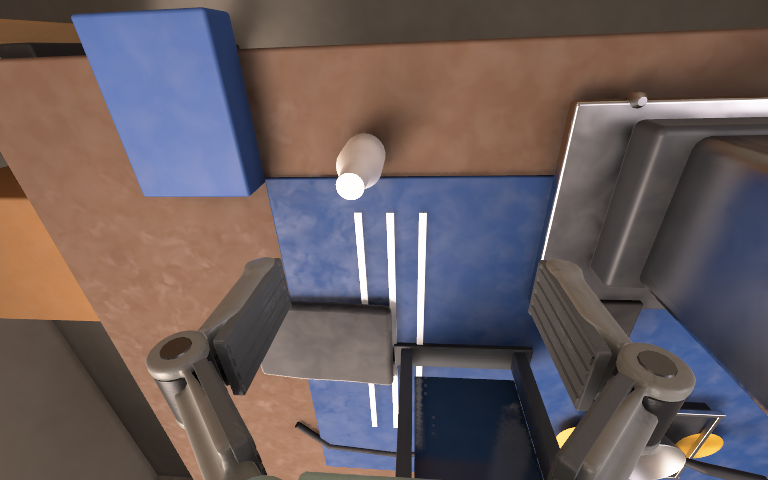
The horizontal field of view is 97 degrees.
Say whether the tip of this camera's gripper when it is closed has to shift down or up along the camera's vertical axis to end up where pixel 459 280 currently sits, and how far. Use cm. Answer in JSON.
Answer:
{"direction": "down", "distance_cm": 5.1}

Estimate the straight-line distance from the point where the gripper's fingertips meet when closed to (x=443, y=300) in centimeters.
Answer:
48.4

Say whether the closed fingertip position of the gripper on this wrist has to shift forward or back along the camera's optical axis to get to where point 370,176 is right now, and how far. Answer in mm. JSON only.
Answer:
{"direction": "forward", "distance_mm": 279}

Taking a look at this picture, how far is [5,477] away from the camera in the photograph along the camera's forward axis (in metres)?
1.619

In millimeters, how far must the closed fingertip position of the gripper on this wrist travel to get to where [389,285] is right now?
458

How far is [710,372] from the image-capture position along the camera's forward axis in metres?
0.635

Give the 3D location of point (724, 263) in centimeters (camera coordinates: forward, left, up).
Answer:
(33.4, -33.4, -2.3)

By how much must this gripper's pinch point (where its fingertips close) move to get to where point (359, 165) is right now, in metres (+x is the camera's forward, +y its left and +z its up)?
(0.260, 0.037, 0.104)

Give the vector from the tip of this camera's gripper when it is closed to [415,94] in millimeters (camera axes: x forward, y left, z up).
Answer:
(312, -33, 208)

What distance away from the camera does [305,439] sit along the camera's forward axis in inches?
34.04

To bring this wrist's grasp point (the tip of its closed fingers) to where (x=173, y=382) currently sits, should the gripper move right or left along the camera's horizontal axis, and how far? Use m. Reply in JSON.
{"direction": "left", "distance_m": 0.063}

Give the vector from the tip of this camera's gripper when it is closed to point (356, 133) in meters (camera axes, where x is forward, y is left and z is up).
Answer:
(0.343, 0.047, 0.166)

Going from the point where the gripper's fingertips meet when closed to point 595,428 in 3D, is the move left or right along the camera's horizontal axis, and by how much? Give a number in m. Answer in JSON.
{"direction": "right", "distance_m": 0.034}

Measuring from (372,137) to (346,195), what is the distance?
0.126 meters

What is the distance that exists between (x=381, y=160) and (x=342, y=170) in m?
0.069

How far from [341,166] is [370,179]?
0.038 metres

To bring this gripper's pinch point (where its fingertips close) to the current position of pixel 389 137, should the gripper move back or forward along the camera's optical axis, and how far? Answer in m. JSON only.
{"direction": "forward", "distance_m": 0.342}

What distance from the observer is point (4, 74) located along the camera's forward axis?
18.72 inches

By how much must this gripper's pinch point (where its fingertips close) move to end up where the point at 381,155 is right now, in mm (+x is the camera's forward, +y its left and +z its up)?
(313, 12, 128)

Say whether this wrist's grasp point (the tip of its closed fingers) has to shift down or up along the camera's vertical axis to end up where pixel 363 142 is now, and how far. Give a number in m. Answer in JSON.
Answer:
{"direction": "up", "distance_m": 0.141}
